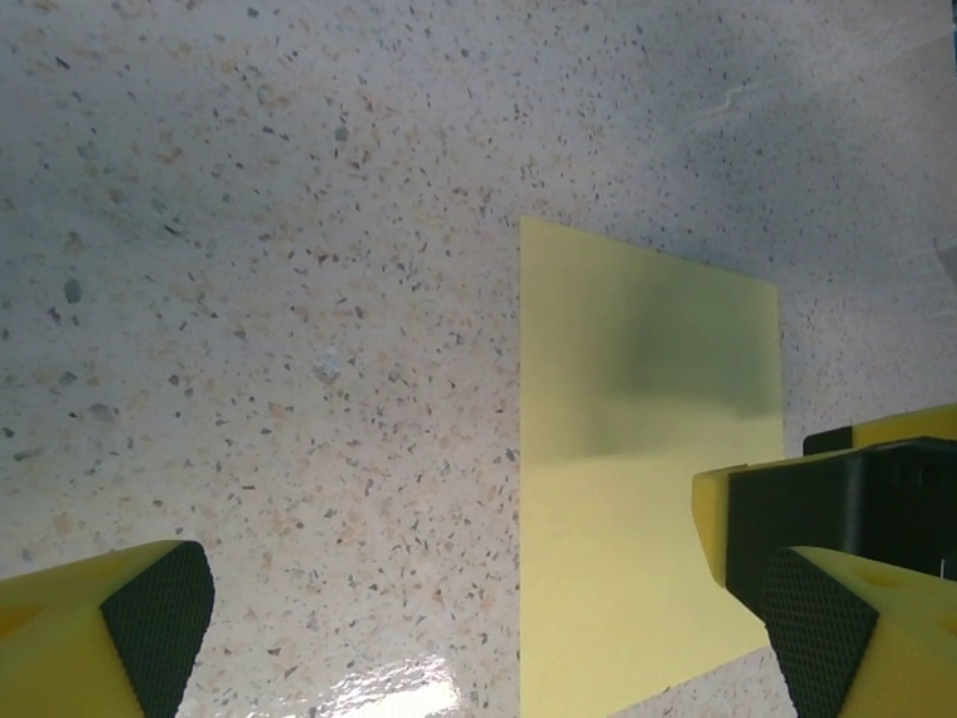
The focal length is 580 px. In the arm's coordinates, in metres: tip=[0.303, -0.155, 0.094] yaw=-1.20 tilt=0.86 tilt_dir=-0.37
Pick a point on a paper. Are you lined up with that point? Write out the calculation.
Paper: pixel (652, 355)
Spot straight below the gripper: (298, 512)
Error right in the image ≈ 0.155 m
Error up in the image ≈ 0.056 m
Image right, in the arm's axes = (cos(yaw), sin(yaw)) = (cos(-1.20), sin(-1.20)) = (0.362, -0.932)
Image up, in the arm's axes = (-sin(yaw), cos(yaw)) = (0.932, 0.362)
Move = error right * image right + error up * image up = 0.155 * (0.362, -0.932) + 0.056 * (0.932, 0.362) = (0.108, -0.124) m
New position = tip + move = (0.303, -0.155) + (0.108, -0.124) = (0.411, -0.279) m
Length of the move = sqrt(0.108^2 + (-0.124)^2) = 0.164 m
Lined up (within 0.02 m)? 0.164 >= 0.02, so no
